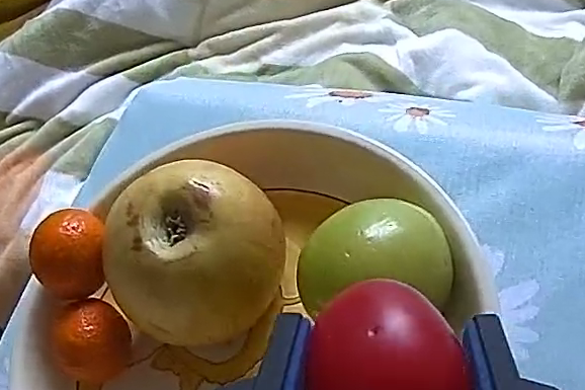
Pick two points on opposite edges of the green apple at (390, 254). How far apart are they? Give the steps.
Physical size ≈ 5.2 cm
Endpoints: (298, 259), (451, 252)
Size in pixels = √((451 − 298)² + (259 − 252)²) = 153 px
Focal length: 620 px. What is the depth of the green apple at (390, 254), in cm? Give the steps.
Depth = focal length × physical size ÷ size in pixels = 620 × 5.2 ÷ 153 = 21.1 cm
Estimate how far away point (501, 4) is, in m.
0.59
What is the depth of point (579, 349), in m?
0.22
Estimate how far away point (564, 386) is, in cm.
21.7
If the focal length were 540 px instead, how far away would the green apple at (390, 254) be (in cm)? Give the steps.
Depth = focal length × physical size ÷ size in pixels = 540 × 5.2 ÷ 153 = 18.4 cm
